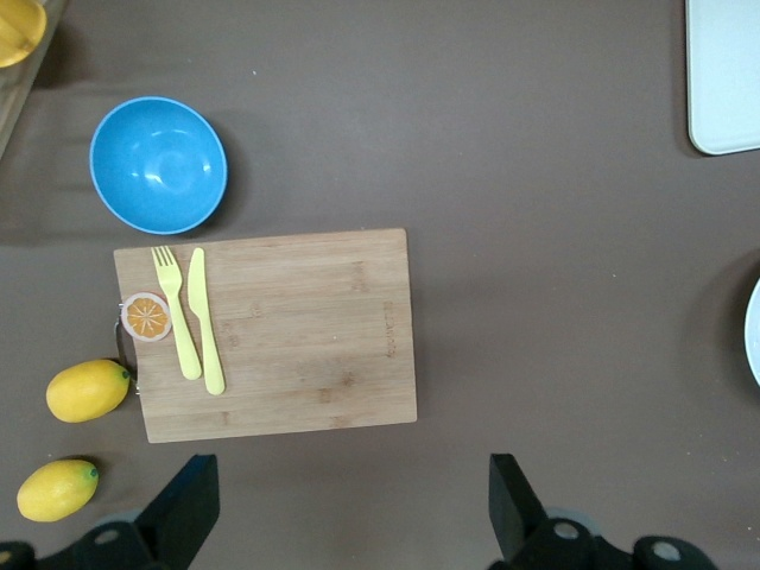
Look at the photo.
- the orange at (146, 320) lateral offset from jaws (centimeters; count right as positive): -26.2
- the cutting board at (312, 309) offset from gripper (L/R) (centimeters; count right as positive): -7.3
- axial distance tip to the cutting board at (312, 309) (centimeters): 37.3
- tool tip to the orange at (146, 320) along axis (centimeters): 36.1
